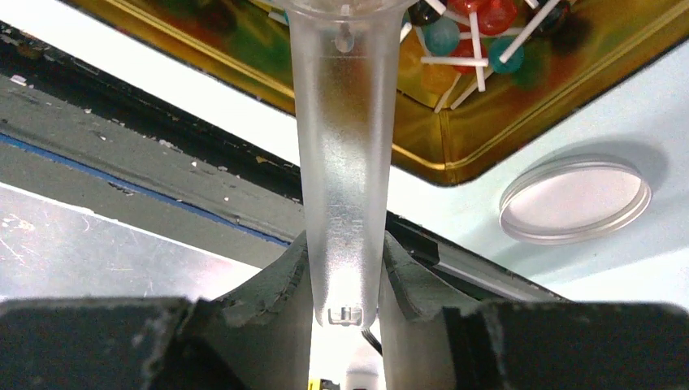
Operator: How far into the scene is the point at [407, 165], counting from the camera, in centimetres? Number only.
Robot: 14.3
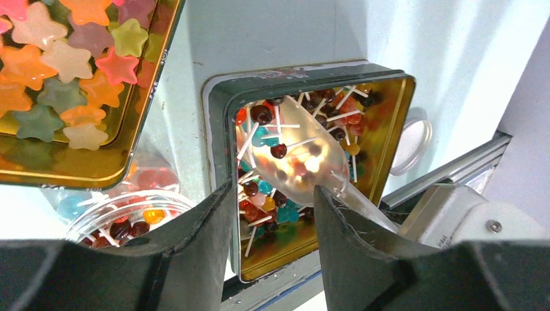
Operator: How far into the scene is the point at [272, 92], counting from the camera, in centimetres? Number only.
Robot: 17.0
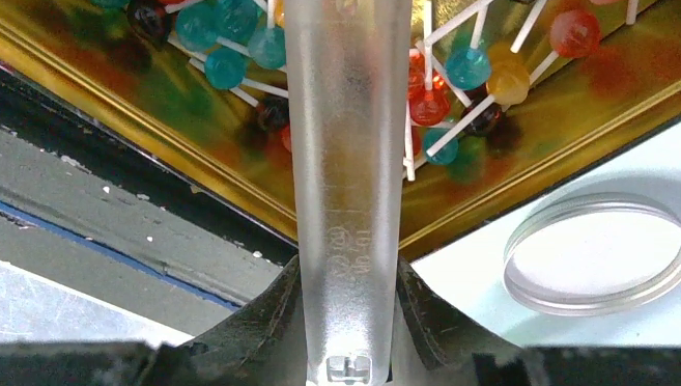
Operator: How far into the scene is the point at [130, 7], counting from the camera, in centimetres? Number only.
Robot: 14.7
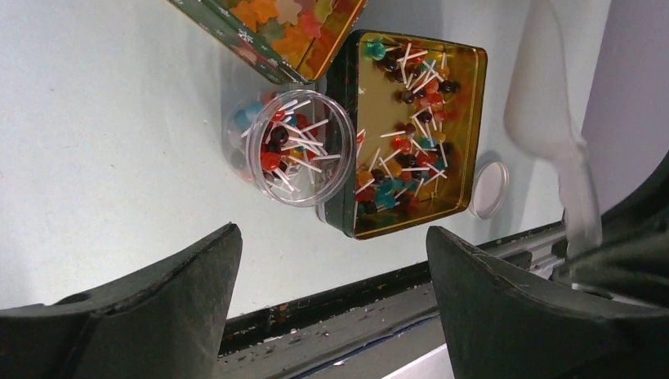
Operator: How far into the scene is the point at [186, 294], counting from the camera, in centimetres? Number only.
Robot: 9.6
